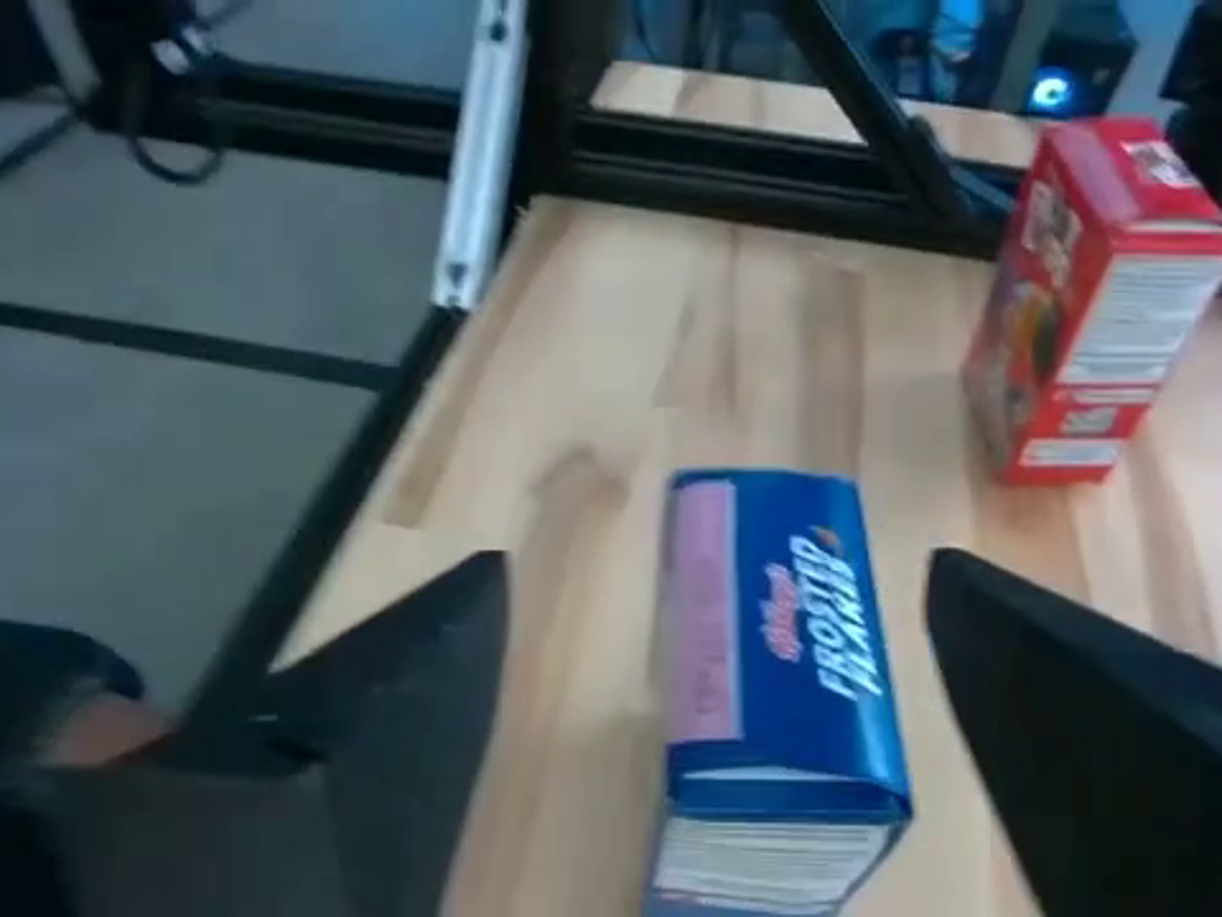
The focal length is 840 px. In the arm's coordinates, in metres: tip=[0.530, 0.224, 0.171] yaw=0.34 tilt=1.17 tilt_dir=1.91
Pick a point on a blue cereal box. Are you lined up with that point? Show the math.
Blue cereal box: at (785, 816)
Spot straight below the gripper: (723, 740)
Error right in the picture ≈ 0.010 m
Error up in the picture ≈ -0.009 m
Picture right, in the arm's axes = (cos(yaw), sin(yaw)) = (cos(0.34), sin(0.34)) = (0.943, 0.333)
Picture up, in the arm's axes = (-sin(yaw), cos(yaw)) = (-0.333, 0.943)
Move = error right · picture right + error up · picture up = 0.010 · (0.943, 0.333) + (-0.009) · (-0.333, 0.943) = (0.012, -0.005) m
New position = tip + move = (0.530, 0.224) + (0.012, -0.005) = (0.542, 0.219) m
Distance to move = √(0.012² + (-0.005)²) = 0.013 m
Lined up (within 0.02 m)? 0.013 < 0.02, so yes
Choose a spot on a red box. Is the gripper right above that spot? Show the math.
Red box: at (1118, 253)
Spot straight below the gripper: (723, 740)
Error right in the picture ≈ 0.130 m
Error up in the picture ≈ 0.162 m
Picture right, in the arm's axes = (cos(yaw), sin(yaw)) = (cos(0.34), sin(0.34)) = (0.943, 0.333)
Picture up, in the arm's axes = (-sin(yaw), cos(yaw)) = (-0.333, 0.943)
Move = error right · picture right + error up · picture up = 0.130 · (0.943, 0.333) + 0.162 · (-0.333, 0.943) = (0.069, 0.196) m
New position = tip + move = (0.530, 0.224) + (0.069, 0.196) = (0.599, 0.420) m
Distance to move = √(0.069² + 0.196²) = 0.208 m
Lined up (within 0.02 m)? 0.208 ≥ 0.02, so no
